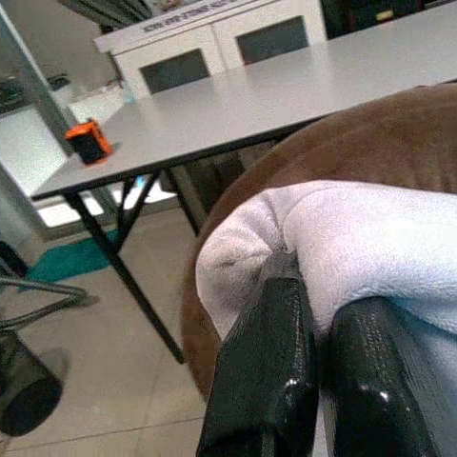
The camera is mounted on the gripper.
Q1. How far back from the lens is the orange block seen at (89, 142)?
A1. 86.5cm or so.

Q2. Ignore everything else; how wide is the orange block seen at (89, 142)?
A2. About 7.2cm.

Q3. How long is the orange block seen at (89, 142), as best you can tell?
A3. About 10.2cm, I think.

